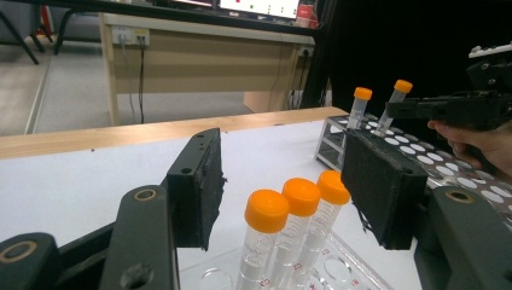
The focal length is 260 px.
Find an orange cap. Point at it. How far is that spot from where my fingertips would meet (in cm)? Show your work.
Where the fingertips would meet: pixel (279, 149), depth ~ 11.2 cm
Orange cap: pixel (267, 209), depth ~ 12.3 cm
Ahead = object depth - fingertip depth = 12.3 - 11.2 = 1.1 cm
Right of the fingertips ~ -0.4 cm
Down from the fingertips ~ 2.9 cm
Distance = sqrt(ahead**2 + right**2 + down**2) = sqrt(1.1**2 + (-0.4)**2 + 2.9**2) = 3.1 cm
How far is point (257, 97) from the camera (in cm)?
226.7
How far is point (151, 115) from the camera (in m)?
2.013
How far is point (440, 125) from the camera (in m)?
0.332
